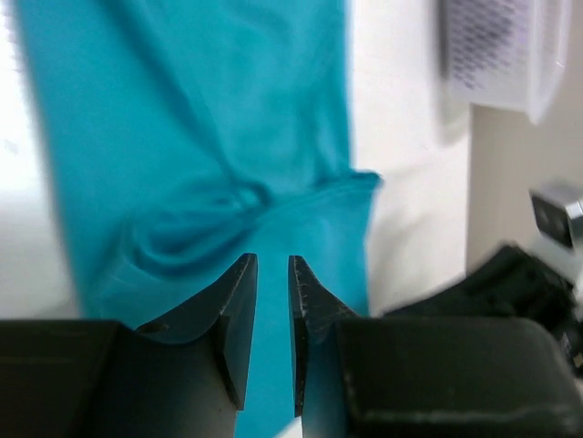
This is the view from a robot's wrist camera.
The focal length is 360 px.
Question: The surface at (237, 212) or the surface at (483, 144): which one is farther away from the camera?
(A) the surface at (237, 212)
(B) the surface at (483, 144)
Answer: (B)

Question: Tell me how far into the scene the surface at (320, 161) sits, measured from the camera.
(A) 270 mm
(B) 148 mm
Answer: (A)

Question: Along the viewing direction, how far away is the surface at (365, 327)?
(A) 34 mm
(B) 18 mm
(C) 9 mm
Answer: (A)

Question: What's the range from the camera to the surface at (522, 273)?
(A) 116 mm
(B) 420 mm
(C) 178 mm
(D) 273 mm
Answer: (D)

Question: Estimate the camera's range to the surface at (23, 53).
(A) 203 mm
(B) 86 mm
(C) 132 mm
Answer: (C)

Question: Looking at this photo, what's the depth of the surface at (295, 264)?
(A) 70 mm
(B) 38 mm
(C) 128 mm
Answer: (C)

Question: Find the real distance, not the image one, between the surface at (295, 264) and the surface at (483, 144).
(A) 292 mm
(B) 596 mm
Answer: (B)

